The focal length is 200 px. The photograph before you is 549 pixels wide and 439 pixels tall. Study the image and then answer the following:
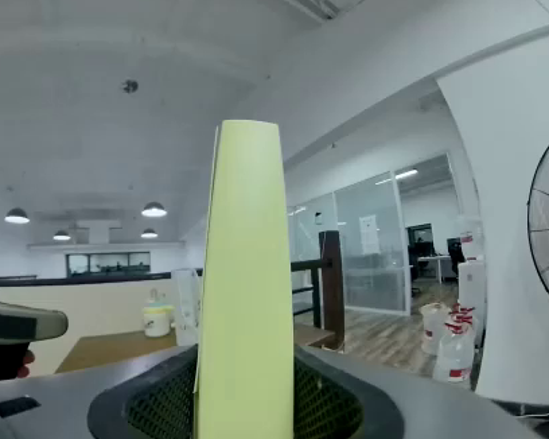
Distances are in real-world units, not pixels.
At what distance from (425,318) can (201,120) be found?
4.115 m

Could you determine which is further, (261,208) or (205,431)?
(261,208)

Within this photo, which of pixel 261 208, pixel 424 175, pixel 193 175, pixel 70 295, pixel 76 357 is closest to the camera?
pixel 261 208

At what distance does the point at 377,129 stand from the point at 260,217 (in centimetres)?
396.0

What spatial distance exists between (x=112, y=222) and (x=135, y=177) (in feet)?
6.949

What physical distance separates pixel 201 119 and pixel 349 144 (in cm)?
263.7

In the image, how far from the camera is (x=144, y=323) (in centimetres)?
71.0

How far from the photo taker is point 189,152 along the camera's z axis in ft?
12.884

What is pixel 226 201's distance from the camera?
0.103 metres

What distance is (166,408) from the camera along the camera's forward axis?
1.86 inches

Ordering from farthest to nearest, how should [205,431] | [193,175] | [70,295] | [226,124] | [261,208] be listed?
1. [193,175]
2. [70,295]
3. [226,124]
4. [261,208]
5. [205,431]

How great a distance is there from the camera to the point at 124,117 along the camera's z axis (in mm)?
2609

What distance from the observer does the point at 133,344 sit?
23.74 inches

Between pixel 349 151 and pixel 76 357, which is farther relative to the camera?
pixel 349 151

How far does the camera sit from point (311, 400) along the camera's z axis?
0.062 metres

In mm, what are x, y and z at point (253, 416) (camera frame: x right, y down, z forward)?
(-6, 80, 60)

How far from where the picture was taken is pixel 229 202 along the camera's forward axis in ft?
0.336

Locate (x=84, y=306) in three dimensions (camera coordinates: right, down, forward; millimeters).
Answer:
(-873, 379, 637)

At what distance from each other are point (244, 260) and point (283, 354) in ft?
0.151

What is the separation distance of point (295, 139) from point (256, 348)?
2.364 m

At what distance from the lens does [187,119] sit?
310.4 centimetres

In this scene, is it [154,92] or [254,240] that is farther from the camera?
[154,92]

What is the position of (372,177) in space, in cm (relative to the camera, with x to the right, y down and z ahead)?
(172.0, -76.8, 350.7)
